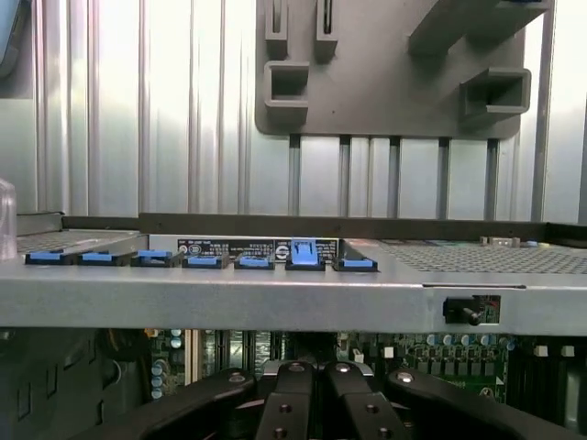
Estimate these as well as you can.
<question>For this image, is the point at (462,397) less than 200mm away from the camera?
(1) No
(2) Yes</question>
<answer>2</answer>
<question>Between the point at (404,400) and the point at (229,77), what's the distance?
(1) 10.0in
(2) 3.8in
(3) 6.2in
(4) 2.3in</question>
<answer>1</answer>
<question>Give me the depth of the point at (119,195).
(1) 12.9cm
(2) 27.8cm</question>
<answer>2</answer>
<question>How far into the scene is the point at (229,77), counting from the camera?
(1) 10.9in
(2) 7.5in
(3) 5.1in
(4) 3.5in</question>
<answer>1</answer>
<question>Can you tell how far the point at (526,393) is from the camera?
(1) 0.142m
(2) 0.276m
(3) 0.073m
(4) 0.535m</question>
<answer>2</answer>
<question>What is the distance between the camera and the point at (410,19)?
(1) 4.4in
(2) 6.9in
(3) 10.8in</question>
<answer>3</answer>
